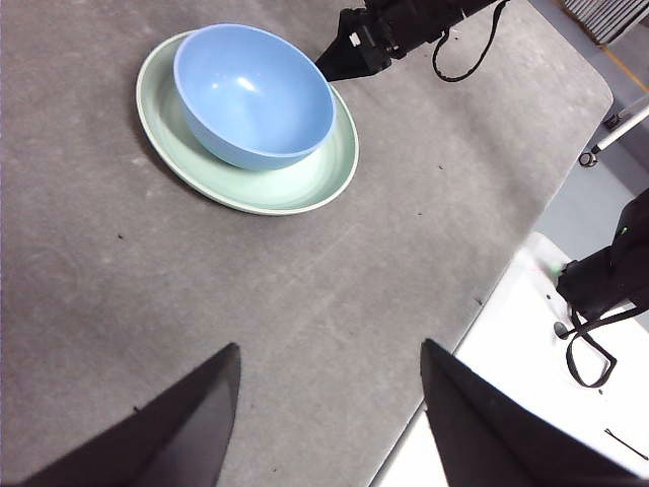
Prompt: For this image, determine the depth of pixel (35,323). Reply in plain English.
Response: The distance from the camera to pixel (35,323) is 28.8 centimeters.

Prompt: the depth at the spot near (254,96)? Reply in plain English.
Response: Along the camera's viewing axis, the spot near (254,96) is 44.5 centimeters out.

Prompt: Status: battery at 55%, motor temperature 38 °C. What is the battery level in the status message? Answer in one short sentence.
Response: The battery is at 55%.

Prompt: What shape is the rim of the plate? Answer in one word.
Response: Round

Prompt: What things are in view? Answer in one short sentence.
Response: A blue bowl on a pale green plate, a grey surface, a white surface, black robotic-looking devices with cables, and dark gripper fingers are in view.

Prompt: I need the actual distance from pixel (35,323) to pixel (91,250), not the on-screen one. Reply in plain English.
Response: Pixel (35,323) and pixel (91,250) are 5.9 centimeters apart.

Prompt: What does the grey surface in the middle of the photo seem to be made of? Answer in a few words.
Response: Stone or concrete-like material

